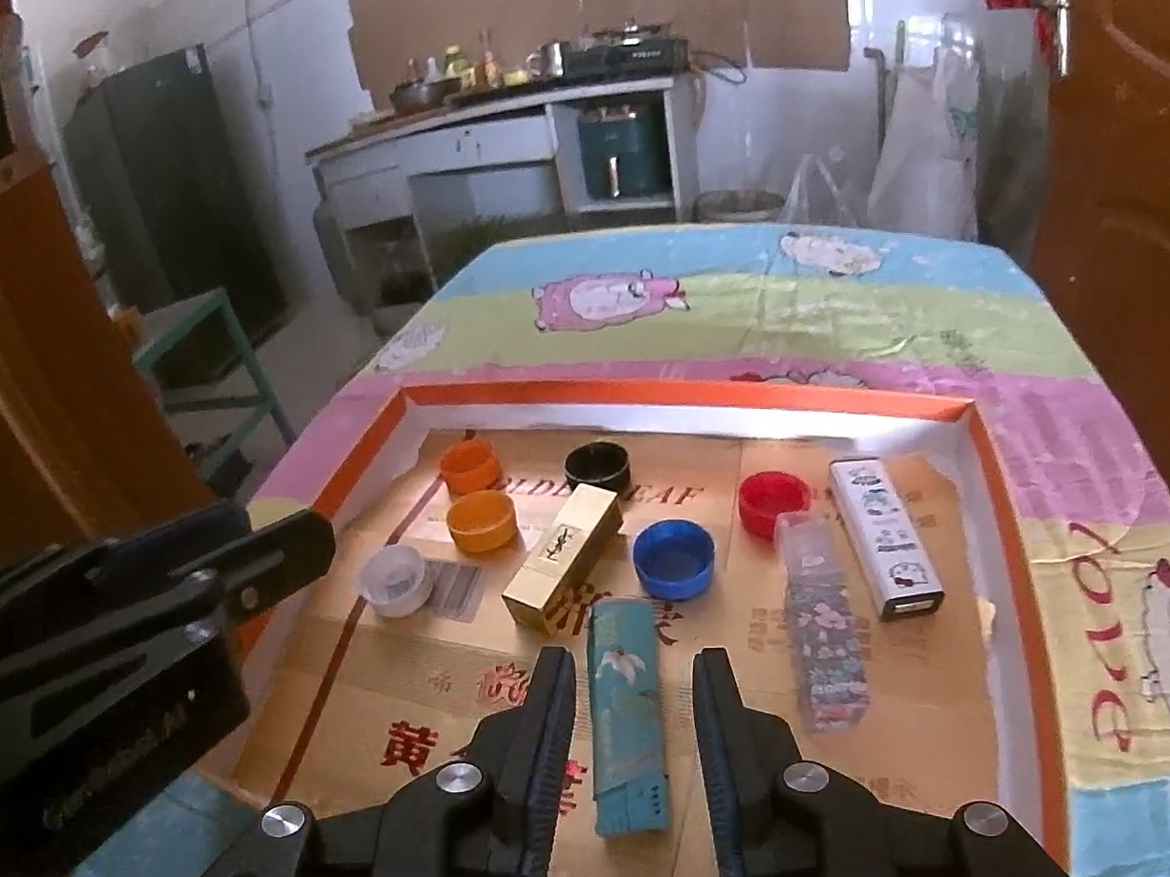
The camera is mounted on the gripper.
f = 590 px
Q: Is the blue bottle cap seen at (x=673, y=553) less than 2 cm wide from edge to edge?
A) No
B) Yes
A: A
Q: Is the gold box seen at (x=588, y=519) less broad than 1 cm?
A) No
B) Yes
A: A
Q: To get to the blue bottle cap seen at (x=673, y=553), what vertical direction in the photo does the orange-rimmed box seen at (x=364, y=700) need to move in?
A) down
B) up
A: B
Q: The gold box seen at (x=588, y=519) remains still. In the picture, must the orange-rimmed box seen at (x=364, y=700) travel down or up to get to it?
A) down
B) up
A: B
Q: To reach the blue bottle cap seen at (x=673, y=553), which way would the orange-rimmed box seen at (x=364, y=700) need to slide across the image, right or left?
A) right
B) left
A: A
Q: Compared to the orange-rimmed box seen at (x=364, y=700), is the gold box seen at (x=588, y=519) more to the left or to the right in this photo?
A) left
B) right
A: B
